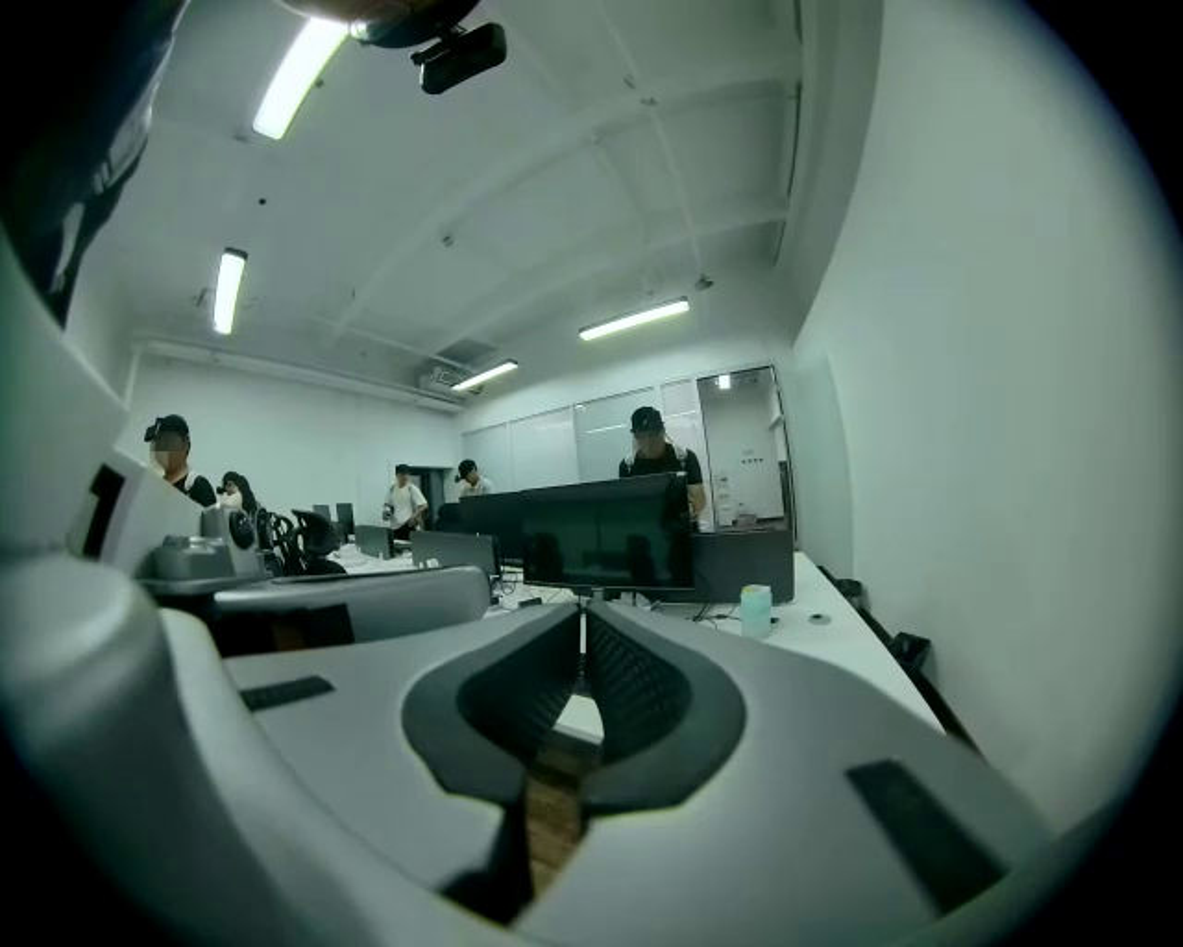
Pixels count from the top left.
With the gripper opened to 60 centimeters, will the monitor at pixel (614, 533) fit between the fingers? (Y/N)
Y.
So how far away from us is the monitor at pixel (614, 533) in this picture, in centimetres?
86.9
